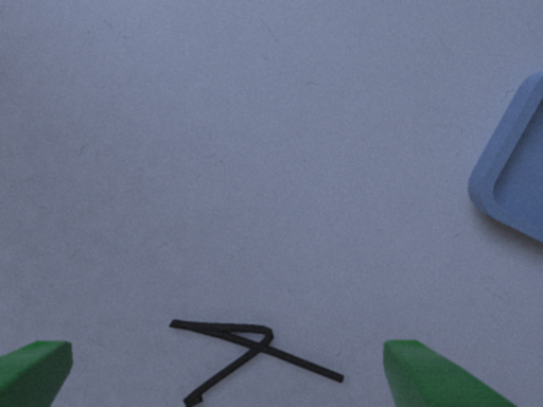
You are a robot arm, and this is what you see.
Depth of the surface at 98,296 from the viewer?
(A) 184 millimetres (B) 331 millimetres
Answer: (B)
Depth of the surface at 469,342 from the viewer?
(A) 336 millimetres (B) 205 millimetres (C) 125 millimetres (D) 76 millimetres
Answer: (A)
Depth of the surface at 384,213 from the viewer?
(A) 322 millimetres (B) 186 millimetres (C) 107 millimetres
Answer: (A)
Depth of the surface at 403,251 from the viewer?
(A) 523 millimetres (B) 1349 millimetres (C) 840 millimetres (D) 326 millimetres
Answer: (D)
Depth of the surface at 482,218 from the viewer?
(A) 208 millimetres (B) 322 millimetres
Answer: (B)
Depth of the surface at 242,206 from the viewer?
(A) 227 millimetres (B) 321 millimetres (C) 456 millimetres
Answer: (B)
